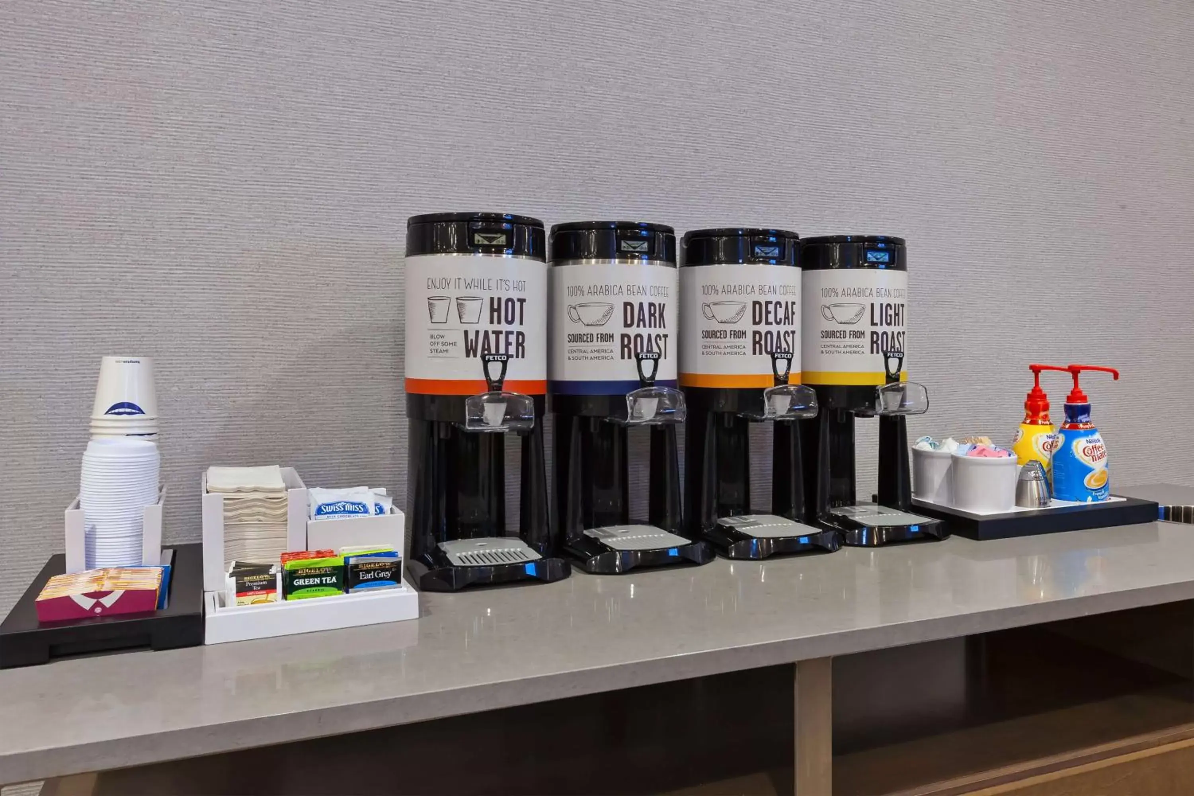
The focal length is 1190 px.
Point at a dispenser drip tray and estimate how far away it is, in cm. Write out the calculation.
Position in the image: (486, 564)
Edge pixels: (412, 567), (566, 561)
Size in pixels = sqrt((566 - 412)**2 + (567 - 561)**2) = 154 px
Physical size ~ 23.4 cm
Distance from the camera = focal length * physical size / size in pixels = 1190 * 23.4 / 154 = 180.8 cm
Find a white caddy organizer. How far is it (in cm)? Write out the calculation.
Position in the image: (312, 607)
Edge pixels: (204, 581), (405, 569)
Size in pixels = sqrt((405 - 204)**2 + (581 - 569)**2) = 201 px
Physical size ~ 27.7 cm
Distance from the camera = focal length * physical size / size in pixels = 1190 * 27.7 / 201 = 164.0 cm
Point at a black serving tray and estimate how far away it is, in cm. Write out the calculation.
Position in the image: (1041, 519)
Edge pixels: (912, 510), (1156, 514)
Size in pixels = sqrt((1156 - 912)**2 + (514 - 510)**2) = 244 px
Physical size ~ 44.2 cm
Distance from the camera = focal length * physical size / size in pixels = 1190 * 44.2 / 244 = 215.6 cm
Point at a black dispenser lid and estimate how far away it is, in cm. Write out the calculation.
Position in the image: (475, 234)
Edge pixels: (406, 232), (545, 237)
Size in pixels = sqrt((545 - 406)**2 + (237 - 232)**2) = 139 px
Physical size ~ 21.2 cm
Distance from the camera = focal length * physical size / size in pixels = 1190 * 21.2 / 139 = 181.5 cm
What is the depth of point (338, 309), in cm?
206.9
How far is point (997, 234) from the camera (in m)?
2.654
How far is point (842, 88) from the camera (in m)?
2.476
